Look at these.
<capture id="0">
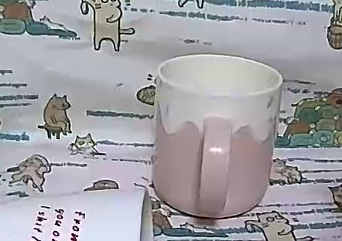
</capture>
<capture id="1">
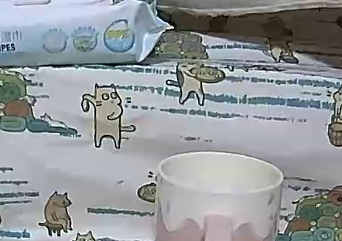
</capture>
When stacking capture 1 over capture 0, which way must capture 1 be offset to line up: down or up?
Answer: up
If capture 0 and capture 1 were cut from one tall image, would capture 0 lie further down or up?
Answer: down
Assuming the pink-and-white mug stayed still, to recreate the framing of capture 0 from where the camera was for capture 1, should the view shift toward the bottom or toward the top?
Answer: toward the bottom
